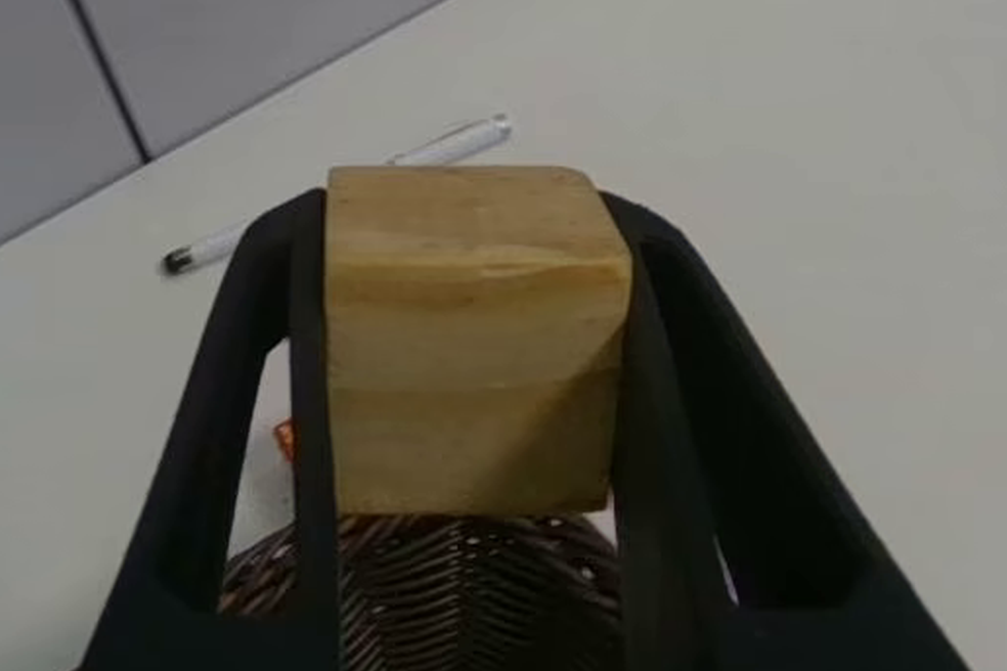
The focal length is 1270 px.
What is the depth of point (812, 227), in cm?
44.7
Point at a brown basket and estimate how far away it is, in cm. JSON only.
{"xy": [481, 654], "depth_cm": 35.8}
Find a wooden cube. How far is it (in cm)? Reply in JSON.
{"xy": [413, 292], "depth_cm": 10.4}
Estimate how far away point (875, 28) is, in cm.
48.4
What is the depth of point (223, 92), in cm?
48.6
